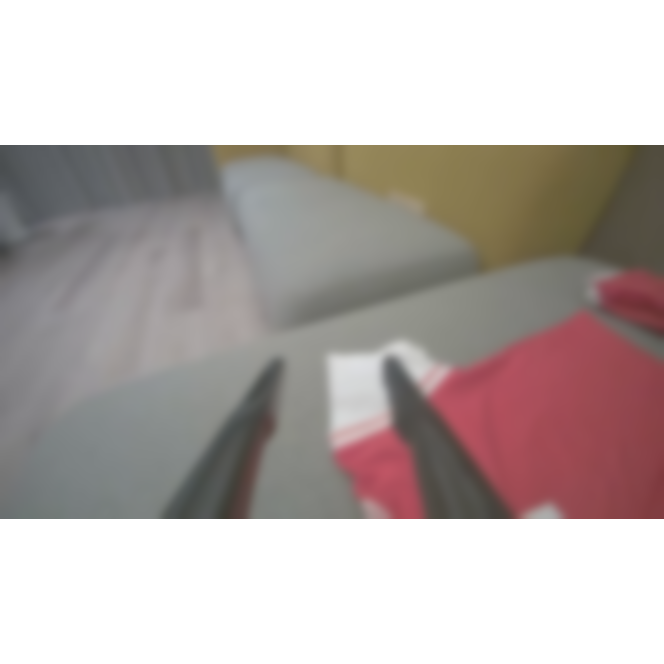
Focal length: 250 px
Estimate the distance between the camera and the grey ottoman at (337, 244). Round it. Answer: 25in
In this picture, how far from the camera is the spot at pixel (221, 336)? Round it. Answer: 38in
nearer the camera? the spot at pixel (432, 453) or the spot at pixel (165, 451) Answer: The spot at pixel (432, 453)
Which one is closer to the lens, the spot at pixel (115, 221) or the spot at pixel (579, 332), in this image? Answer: The spot at pixel (579, 332)
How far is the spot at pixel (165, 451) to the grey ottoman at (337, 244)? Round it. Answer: 22in
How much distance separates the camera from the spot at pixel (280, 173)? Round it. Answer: 59in
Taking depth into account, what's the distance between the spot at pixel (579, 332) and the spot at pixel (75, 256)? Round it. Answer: 102in
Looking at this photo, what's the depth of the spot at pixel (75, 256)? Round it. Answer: 66in
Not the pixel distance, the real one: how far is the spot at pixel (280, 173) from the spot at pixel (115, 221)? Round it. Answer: 71in
